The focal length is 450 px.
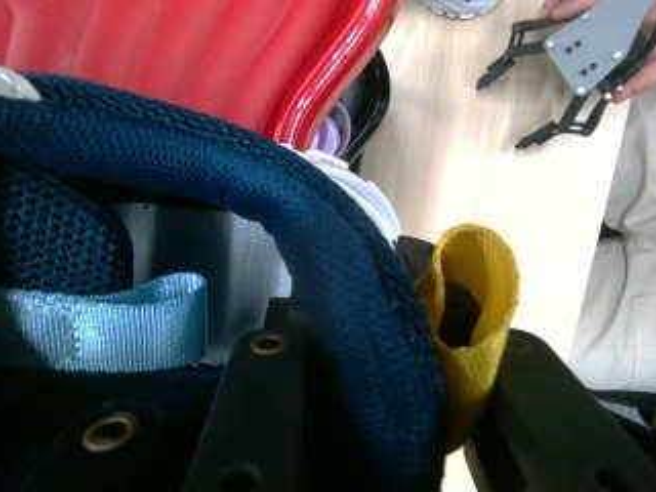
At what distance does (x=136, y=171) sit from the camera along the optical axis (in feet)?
0.241

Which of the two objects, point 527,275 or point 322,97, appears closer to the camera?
point 322,97

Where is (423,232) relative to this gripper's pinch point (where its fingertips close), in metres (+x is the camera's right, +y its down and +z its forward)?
(0.097, -0.022, 0.382)

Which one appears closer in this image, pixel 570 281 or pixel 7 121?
pixel 7 121

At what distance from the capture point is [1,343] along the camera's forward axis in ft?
0.277

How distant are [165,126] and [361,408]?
5.5 centimetres

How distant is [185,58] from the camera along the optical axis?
17.7cm

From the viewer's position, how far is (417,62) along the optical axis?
47.9 cm

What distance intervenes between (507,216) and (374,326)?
462 millimetres

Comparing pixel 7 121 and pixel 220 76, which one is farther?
pixel 220 76

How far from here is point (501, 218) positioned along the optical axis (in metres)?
0.488

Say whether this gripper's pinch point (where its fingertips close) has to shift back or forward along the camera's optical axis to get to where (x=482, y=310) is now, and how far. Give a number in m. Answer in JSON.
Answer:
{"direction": "back", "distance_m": 0.030}

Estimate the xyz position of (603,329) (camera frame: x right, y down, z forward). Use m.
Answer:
(0.348, 0.105, 0.559)

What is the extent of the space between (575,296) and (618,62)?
0.247m

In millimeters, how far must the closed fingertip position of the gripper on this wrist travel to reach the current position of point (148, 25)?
130

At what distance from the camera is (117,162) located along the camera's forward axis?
0.073 meters

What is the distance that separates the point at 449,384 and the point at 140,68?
0.163 metres

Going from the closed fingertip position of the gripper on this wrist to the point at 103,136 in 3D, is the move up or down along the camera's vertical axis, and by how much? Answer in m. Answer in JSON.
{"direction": "up", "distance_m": 0.025}

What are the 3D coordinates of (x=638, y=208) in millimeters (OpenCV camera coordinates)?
(394, -48, 563)

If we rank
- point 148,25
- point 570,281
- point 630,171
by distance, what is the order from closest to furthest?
point 148,25
point 570,281
point 630,171

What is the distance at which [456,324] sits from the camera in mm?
84

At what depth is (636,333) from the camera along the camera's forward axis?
1.809ft

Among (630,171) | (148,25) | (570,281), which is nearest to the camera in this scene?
(148,25)

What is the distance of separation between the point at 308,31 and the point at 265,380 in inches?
6.45

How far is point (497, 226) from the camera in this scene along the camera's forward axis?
0.489 metres

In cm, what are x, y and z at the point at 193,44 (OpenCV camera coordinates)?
(-5.3, -8.0, 17.6)
